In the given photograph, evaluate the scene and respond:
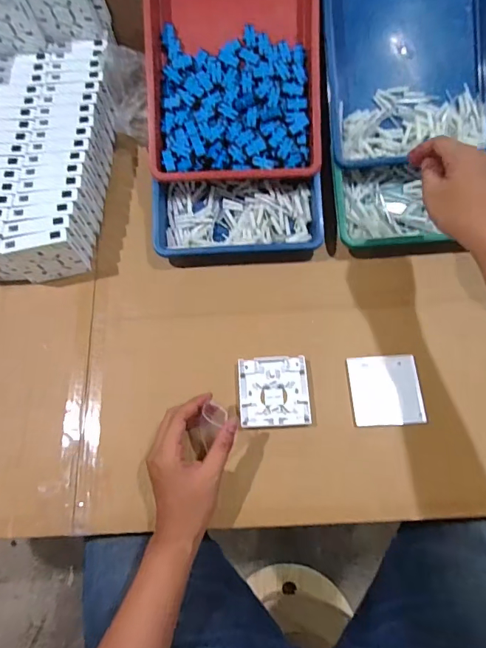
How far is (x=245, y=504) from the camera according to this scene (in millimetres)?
481

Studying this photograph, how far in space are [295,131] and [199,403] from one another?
15.52 inches

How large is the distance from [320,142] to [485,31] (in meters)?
0.279

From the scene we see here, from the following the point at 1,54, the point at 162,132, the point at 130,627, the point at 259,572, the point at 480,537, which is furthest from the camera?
the point at 259,572

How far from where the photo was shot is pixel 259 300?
0.608 m

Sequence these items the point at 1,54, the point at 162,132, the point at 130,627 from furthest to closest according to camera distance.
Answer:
the point at 1,54 → the point at 162,132 → the point at 130,627

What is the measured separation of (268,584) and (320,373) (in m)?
0.813

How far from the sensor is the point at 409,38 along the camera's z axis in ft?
1.932

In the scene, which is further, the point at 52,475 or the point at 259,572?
the point at 259,572

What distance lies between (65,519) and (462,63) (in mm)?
804

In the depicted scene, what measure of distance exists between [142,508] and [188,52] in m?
0.620

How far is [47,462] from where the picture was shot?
0.506m

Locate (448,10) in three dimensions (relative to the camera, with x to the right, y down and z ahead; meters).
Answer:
(0.290, -0.443, 0.580)

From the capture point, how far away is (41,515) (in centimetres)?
48.5

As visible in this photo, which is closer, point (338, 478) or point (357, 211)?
point (338, 478)

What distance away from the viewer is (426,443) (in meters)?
0.534

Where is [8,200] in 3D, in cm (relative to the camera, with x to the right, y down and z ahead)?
(-31.3, -16.5, 54.8)

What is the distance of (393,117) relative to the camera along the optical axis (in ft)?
1.923

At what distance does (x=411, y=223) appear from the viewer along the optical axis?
0.590 metres

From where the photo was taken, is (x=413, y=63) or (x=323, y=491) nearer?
(x=323, y=491)

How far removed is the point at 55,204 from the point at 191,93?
0.807 feet

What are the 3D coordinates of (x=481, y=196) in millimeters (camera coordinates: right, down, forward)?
(232, -124, 400)

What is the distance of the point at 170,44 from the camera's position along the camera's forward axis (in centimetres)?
59.0
